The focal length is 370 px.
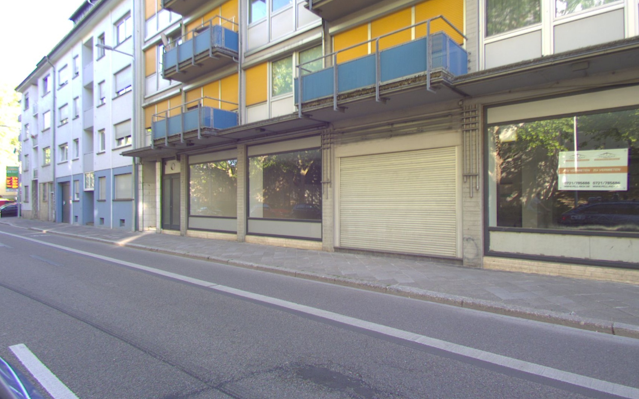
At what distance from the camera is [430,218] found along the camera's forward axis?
8685 mm

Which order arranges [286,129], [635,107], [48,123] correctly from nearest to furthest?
[635,107], [286,129], [48,123]

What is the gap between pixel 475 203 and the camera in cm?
790

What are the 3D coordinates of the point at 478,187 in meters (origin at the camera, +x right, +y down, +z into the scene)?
(3.31, -0.25, 7.85)

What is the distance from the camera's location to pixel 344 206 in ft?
33.7

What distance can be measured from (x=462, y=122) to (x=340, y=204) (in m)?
3.80

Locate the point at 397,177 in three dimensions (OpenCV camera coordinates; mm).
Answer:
(1923, -529, 9224)

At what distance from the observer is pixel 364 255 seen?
386 inches

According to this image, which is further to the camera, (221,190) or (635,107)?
(221,190)

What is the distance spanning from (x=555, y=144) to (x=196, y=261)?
12.4m

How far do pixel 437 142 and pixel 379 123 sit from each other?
1.65m

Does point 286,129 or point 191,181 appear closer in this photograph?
point 286,129

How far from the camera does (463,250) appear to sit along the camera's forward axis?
819cm

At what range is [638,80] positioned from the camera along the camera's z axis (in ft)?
20.6

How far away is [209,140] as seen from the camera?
13171 millimetres

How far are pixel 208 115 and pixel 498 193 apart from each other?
896 centimetres

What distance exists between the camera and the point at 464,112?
317 inches

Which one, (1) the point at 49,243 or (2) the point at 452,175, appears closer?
(2) the point at 452,175

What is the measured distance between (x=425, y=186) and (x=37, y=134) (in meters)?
38.4

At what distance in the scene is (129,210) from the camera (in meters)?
19.3

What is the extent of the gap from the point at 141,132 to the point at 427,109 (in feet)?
49.4

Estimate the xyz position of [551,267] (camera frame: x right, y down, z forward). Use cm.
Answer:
(437, 124, 710)

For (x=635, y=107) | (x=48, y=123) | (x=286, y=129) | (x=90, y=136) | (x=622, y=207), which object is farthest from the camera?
(x=48, y=123)
